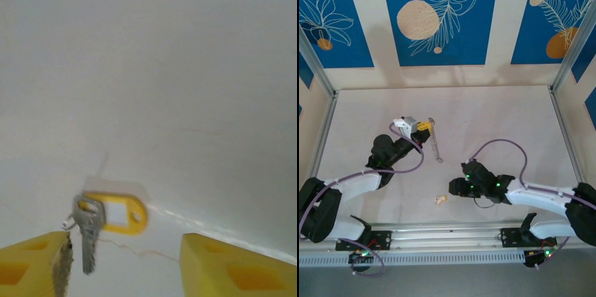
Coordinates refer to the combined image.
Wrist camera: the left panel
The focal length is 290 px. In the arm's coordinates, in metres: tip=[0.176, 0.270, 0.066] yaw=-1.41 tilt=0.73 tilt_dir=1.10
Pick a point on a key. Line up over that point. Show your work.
Key: pixel (87, 238)
Spot straight below the gripper: (192, 208)
Error right in the picture ≈ -0.068 m
Error up in the picture ≈ -0.031 m
Picture right, in the arm's axes = (cos(yaw), sin(yaw)) = (cos(-1.41), sin(-1.41)) = (0.160, -0.987)
Picture up, in the arm's axes = (-sin(yaw), cos(yaw)) = (0.987, 0.160)
Move = error right × picture right + error up × picture up = -0.068 × (0.160, -0.987) + (-0.031) × (0.987, 0.160) = (-0.041, 0.062) m
Target = tip + move = (0.176, 0.270) + (-0.041, 0.062) = (0.135, 0.332) m
Distance to move = √((-0.041)² + 0.062²) = 0.074 m
Lined up before the move (within 0.02 m)? 0.074 ≥ 0.02, so no
